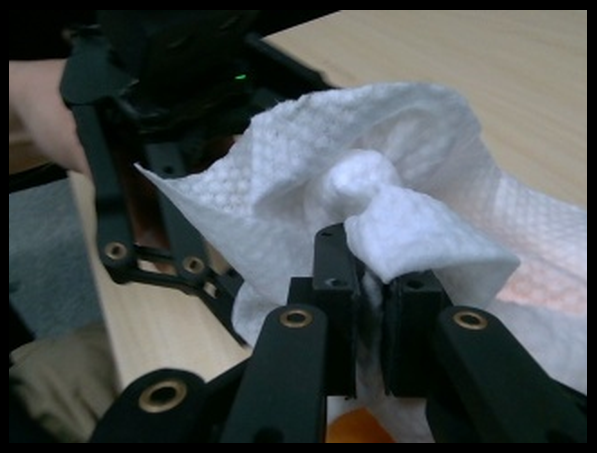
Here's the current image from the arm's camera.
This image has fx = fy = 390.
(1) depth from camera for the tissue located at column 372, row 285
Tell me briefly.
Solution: About 85 mm from the camera.
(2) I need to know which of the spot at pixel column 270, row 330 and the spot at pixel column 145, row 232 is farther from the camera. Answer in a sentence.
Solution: It's the spot at pixel column 145, row 232.
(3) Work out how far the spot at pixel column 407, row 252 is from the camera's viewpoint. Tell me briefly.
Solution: Around 80 mm.
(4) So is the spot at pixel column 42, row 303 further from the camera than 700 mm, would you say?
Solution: Yes.
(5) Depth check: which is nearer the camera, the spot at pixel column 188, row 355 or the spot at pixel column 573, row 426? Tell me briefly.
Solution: Going with the spot at pixel column 573, row 426.
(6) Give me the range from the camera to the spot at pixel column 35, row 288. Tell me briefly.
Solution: Approximately 1143 mm.
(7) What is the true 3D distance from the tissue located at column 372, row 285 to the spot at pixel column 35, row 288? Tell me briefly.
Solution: Just about 1310 mm.
